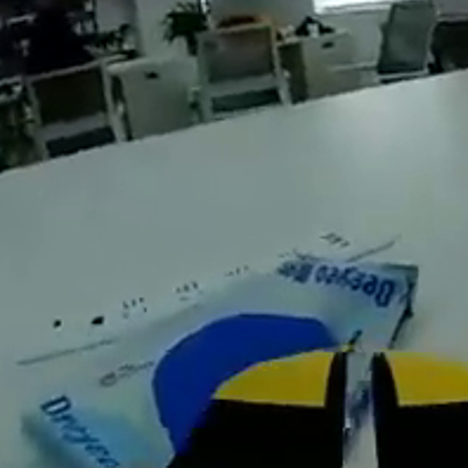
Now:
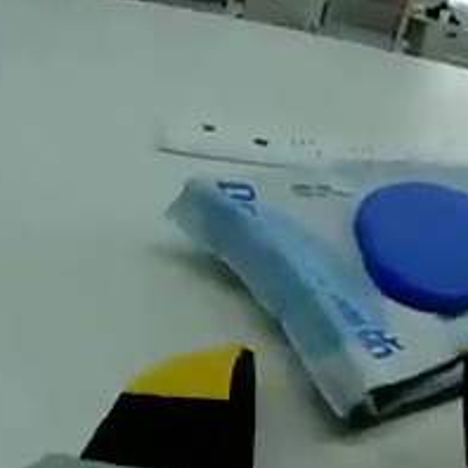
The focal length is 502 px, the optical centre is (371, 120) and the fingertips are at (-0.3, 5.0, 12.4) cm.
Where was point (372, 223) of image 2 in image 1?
[167, 391]
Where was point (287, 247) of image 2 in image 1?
[97, 446]
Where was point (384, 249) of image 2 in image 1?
[178, 415]
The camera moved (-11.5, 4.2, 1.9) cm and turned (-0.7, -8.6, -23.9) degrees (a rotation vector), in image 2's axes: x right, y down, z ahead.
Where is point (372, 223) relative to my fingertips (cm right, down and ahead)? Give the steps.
In image 1: (167, 391)
Lens distortion: too large to triangulate
Depth ≈ 20.4 cm
Right of the camera = (x - centre x) * depth / focal length = (372 - 371) * 20.4 / 502 = 0.0 cm
Down from the camera = (y - centre y) * depth / focal length = (223 - 120) * 20.4 / 502 = 4.2 cm
Offset = (right, down, depth) - fingertips = (0.0, 4.2, 20.4) - (-0.3, 5.0, 12.4) = (0.3, -0.8, 8.0) cm
Between the fingers? no
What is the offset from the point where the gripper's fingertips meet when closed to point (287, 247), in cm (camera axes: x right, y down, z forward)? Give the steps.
In image 1: (97, 446)
Lens distortion: too large to triangulate
Depth ≈ 16.0 cm
Right of the camera ≈ -2.8 cm
Down from the camera ≈ 4.2 cm
Offset = (right, down, depth) - fingertips = (-2.8, 4.2, 16.0) - (-0.3, 5.0, 12.4) = (-2.5, -0.8, 3.6) cm
Between the fingers? no
